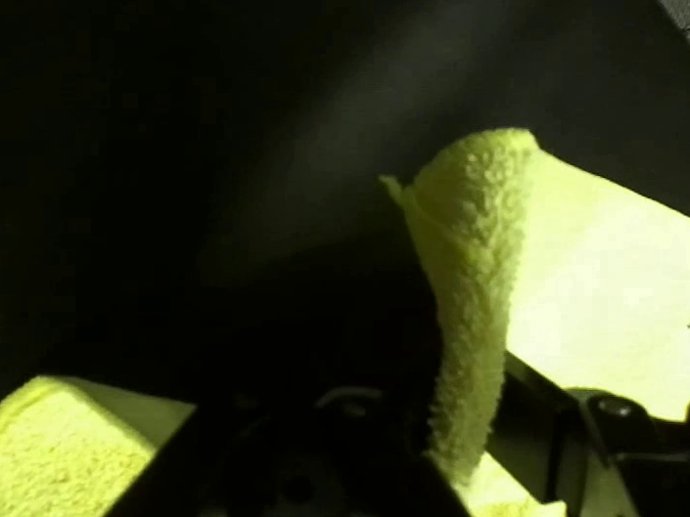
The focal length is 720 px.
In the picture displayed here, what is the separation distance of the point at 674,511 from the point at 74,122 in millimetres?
215

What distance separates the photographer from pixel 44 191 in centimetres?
23.7

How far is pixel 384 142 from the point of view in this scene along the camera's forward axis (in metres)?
0.284

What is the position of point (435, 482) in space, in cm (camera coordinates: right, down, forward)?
(1.2, 3.1, 9.9)

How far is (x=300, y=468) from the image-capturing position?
10.7 cm

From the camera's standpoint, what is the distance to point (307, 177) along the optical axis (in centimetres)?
27.2

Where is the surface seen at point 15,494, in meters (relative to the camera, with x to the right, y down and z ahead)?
(-0.100, 0.072, 0.214)

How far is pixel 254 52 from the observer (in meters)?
0.265

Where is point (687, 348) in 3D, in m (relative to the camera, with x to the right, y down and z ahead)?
(0.157, 0.042, 0.333)

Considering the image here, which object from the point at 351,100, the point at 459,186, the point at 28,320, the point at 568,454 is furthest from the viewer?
the point at 351,100

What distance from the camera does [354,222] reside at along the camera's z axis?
279 mm

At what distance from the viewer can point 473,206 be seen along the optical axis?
152 millimetres

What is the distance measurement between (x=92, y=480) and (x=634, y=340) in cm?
23.2

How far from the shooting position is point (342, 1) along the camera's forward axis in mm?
279

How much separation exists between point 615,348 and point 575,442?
21.0 cm

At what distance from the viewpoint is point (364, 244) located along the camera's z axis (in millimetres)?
280

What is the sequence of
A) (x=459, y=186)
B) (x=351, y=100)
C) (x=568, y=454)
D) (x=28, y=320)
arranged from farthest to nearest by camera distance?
(x=351, y=100) > (x=28, y=320) > (x=459, y=186) > (x=568, y=454)

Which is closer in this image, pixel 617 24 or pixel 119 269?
pixel 119 269

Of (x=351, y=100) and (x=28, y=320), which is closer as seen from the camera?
(x=28, y=320)

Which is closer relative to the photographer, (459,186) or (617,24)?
(459,186)

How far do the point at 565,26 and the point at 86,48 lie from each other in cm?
20.0

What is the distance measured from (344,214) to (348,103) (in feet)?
0.142

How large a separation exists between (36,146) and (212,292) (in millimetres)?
76
